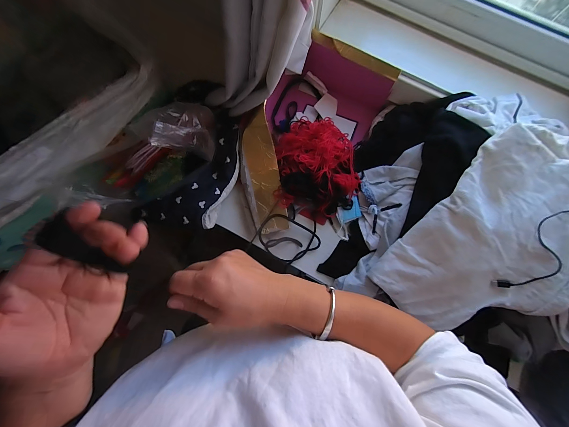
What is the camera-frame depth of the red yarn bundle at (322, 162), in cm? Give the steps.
Opposite edges: (317, 119), (317, 217)
True size across the line of sight ≈ 20.8 cm
Size in the image = 217 − 119 = 98 px
Focal length ≈ 250 px
Depth = focal length × true size ÷ size in the image = 250 × 20.8 ÷ 98 = 53.1 cm
